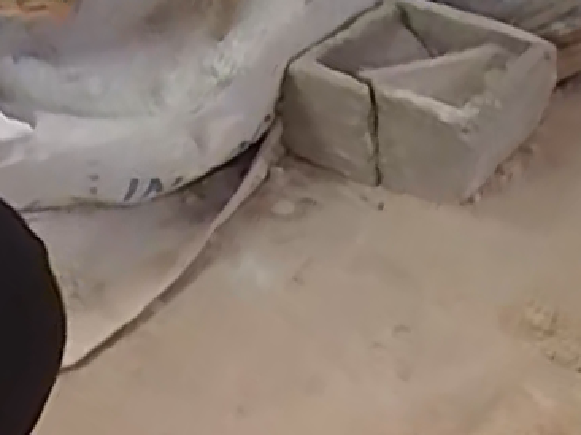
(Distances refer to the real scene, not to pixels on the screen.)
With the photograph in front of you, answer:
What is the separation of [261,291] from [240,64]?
0.712ft

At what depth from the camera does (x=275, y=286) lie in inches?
31.51

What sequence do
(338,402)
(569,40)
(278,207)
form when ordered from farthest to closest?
(569,40) → (278,207) → (338,402)

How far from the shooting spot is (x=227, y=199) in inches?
34.49

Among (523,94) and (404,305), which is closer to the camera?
(404,305)

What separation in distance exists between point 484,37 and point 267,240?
304 millimetres

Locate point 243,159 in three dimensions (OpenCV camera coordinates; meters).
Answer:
(-0.042, -0.052, 0.873)

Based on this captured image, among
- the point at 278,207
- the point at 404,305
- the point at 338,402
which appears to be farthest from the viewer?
the point at 278,207

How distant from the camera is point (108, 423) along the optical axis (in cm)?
70.0

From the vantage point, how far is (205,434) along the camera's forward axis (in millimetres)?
694

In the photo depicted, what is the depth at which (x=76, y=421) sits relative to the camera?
2.287 ft

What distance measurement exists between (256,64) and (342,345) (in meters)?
0.282

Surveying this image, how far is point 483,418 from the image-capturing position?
0.690 m

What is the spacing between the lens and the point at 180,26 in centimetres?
99.5

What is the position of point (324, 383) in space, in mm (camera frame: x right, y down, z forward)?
(26, 126, 723)

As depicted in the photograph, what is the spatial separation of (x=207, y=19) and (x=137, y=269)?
0.285 meters

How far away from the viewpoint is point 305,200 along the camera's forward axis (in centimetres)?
89.6

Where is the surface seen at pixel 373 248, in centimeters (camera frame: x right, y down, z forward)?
(7.3, 2.7, 83.7)

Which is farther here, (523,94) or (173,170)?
(523,94)

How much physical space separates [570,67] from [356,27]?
0.826 feet

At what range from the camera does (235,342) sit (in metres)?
0.755

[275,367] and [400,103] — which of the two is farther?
[400,103]

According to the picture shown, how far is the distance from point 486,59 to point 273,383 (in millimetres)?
390
